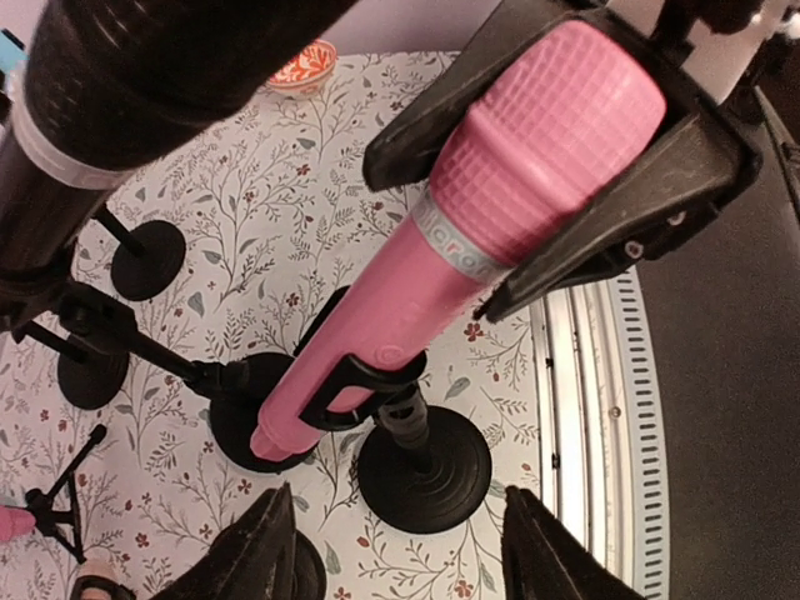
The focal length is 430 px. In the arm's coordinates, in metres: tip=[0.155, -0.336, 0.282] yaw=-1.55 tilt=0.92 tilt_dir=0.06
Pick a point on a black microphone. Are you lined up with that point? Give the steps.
Black microphone: at (126, 78)
Spot straight below the gripper: (414, 499)
Offset right in the picture ~ -0.035 m
Offset up in the picture ~ 0.054 m
Picture right, in the arm's axes = (cos(yaw), sin(yaw)) = (cos(-1.55), sin(-1.55)) = (0.021, -1.000)
Picture up, in the arm's axes = (-sin(yaw), cos(yaw)) = (1.000, 0.021)
Move = offset right * picture right + offset up * picture up = -0.035 * (0.021, -1.000) + 0.054 * (1.000, 0.021) = (0.053, 0.036) m
Target = tip + move = (0.155, -0.336) + (0.053, 0.036) = (0.208, -0.300) m
Length of the move = sqrt(0.053**2 + 0.036**2) = 0.064 m
Lined up (within 0.02 m)? 0.064 >= 0.02, so no
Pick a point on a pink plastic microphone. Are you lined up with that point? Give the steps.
Pink plastic microphone: at (570, 115)
Spot straight below the gripper: (414, 499)
Offset right in the picture ~ 0.042 m
Offset up in the picture ~ 0.078 m
Picture right, in the arm's axes = (cos(yaw), sin(yaw)) = (cos(-1.55), sin(-1.55)) = (0.021, -1.000)
Picture up, in the arm's axes = (-sin(yaw), cos(yaw)) = (1.000, 0.021)
Move = offset right * picture right + offset up * picture up = 0.042 * (0.021, -1.000) + 0.078 * (1.000, 0.021) = (0.079, -0.040) m
Target = tip + move = (0.155, -0.336) + (0.079, -0.040) = (0.234, -0.376) m
Length of the move = sqrt(0.079**2 + (-0.040)**2) = 0.089 m
Lined up (within 0.02 m)? 0.089 >= 0.02, so no
